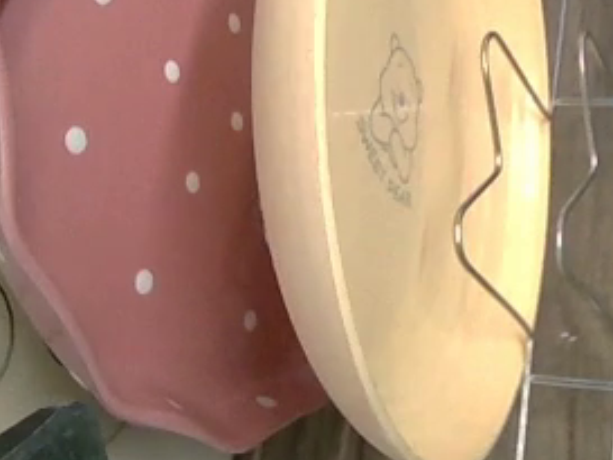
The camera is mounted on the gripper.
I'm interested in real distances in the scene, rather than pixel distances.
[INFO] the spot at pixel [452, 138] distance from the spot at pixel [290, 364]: 3.5 inches
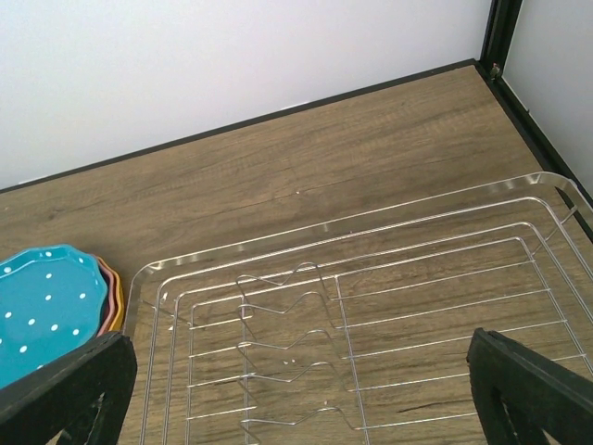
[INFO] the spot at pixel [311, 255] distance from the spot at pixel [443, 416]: 8.4 inches
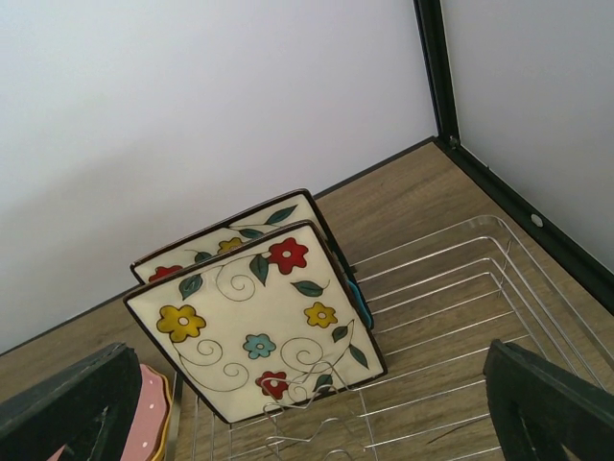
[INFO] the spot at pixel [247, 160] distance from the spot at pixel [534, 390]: 25.6 inches
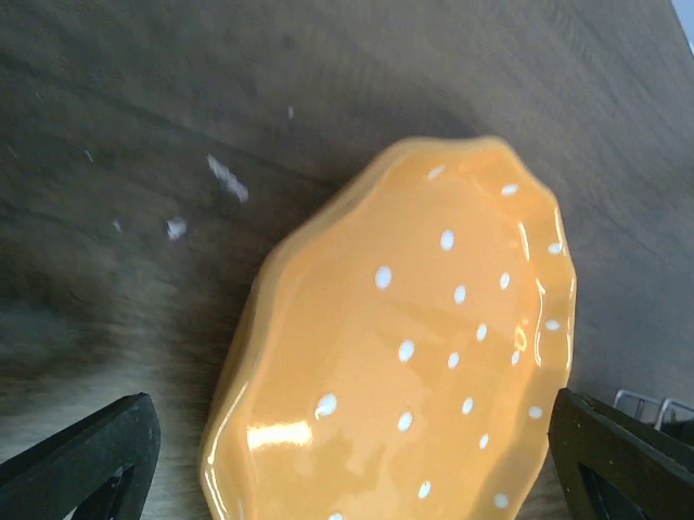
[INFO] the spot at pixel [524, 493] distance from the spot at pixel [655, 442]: 7.0 inches
